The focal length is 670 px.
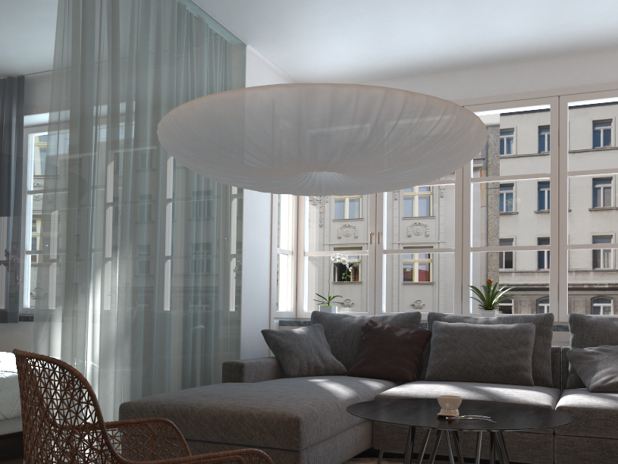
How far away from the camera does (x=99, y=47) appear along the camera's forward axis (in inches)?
138

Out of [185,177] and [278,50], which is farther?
[278,50]

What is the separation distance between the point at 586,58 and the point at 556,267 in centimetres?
151

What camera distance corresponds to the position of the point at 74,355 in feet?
10.5

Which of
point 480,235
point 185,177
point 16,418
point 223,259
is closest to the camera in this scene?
point 16,418

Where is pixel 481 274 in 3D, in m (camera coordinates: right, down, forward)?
(15.29, 3.80, 59.19)

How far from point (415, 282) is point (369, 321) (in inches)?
2304

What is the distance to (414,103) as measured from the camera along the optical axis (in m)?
2.47

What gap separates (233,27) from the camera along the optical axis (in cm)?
471

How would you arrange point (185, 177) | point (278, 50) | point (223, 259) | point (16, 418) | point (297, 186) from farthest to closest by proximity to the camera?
point (278, 50), point (223, 259), point (185, 177), point (297, 186), point (16, 418)

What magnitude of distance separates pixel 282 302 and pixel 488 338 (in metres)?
35.0

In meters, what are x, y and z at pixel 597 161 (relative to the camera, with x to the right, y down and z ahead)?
(23.76, -5.71, 55.96)

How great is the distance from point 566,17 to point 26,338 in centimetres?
378

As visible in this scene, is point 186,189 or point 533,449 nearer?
point 533,449

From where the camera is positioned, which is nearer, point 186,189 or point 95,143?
point 95,143

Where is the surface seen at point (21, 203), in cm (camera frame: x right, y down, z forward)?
(-126, -12, 296)

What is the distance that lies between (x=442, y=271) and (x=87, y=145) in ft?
195

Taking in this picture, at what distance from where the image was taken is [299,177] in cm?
315

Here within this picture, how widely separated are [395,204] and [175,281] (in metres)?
60.8

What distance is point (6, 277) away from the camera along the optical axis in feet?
9.36

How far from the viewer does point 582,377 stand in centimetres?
384

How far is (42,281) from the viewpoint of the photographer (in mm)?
3035

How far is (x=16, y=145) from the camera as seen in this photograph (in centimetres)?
296
